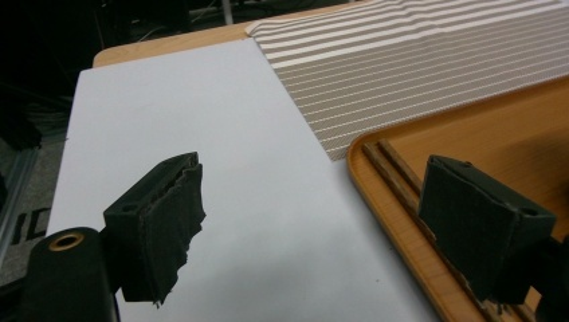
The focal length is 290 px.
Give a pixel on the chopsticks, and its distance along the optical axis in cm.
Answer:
(395, 176), 21.7 cm

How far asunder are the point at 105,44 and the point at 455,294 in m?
1.407

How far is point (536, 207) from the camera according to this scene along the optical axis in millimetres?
66

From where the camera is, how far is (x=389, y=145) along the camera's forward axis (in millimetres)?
232

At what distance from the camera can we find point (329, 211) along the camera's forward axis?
0.205 meters

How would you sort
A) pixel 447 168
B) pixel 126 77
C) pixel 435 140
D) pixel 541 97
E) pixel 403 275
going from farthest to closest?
pixel 126 77 > pixel 541 97 > pixel 435 140 > pixel 403 275 > pixel 447 168

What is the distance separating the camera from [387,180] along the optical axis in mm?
214

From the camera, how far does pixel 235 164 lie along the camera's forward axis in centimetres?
23.7

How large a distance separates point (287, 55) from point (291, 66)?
0.079 feet

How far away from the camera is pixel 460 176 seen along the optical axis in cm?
8.1

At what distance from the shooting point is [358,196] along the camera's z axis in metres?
0.212

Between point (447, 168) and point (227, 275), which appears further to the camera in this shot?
point (227, 275)

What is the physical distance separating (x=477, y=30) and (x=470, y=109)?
19.2 centimetres

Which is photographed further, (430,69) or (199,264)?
(430,69)

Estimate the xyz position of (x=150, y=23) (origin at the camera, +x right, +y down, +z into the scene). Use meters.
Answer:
(-0.765, -0.790, 1.656)

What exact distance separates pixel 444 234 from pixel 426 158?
15.8 centimetres

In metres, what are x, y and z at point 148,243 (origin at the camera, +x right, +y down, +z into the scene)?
(-0.031, 0.019, 0.066)

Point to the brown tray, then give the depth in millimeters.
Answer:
[431, 141], 242 millimeters

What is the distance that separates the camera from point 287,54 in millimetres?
353
